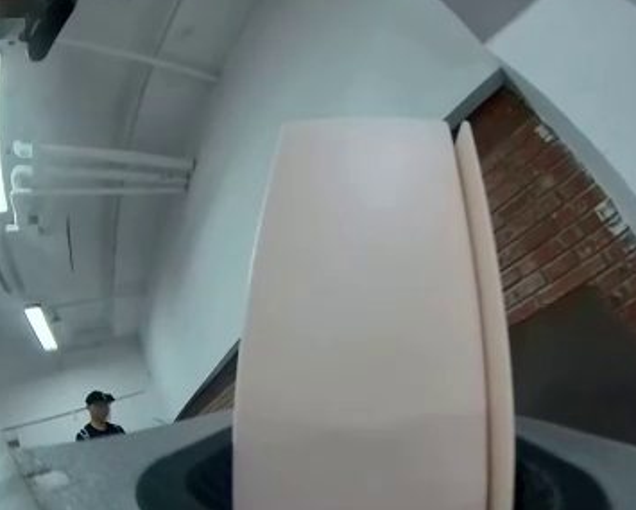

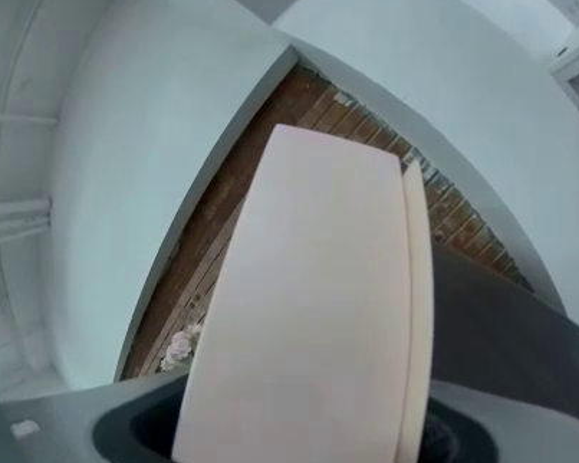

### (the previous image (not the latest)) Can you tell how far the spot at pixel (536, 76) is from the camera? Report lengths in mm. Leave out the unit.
516

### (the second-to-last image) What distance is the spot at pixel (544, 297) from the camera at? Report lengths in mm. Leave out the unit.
683

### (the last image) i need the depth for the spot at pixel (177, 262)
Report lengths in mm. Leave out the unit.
1046

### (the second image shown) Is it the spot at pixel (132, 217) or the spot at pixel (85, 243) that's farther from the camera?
spot at pixel (85, 243)

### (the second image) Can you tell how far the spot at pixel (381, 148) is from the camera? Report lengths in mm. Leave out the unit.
702

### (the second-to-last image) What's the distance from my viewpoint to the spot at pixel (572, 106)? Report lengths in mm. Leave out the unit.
462

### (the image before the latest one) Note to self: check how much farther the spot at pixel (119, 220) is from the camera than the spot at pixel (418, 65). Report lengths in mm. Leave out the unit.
1800

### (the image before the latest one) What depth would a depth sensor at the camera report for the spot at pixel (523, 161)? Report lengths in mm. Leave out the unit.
714

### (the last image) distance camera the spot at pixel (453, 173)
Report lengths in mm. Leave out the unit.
578

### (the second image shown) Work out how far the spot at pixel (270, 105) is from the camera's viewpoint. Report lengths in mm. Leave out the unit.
803

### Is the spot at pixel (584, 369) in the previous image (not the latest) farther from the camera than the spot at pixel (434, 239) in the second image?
no

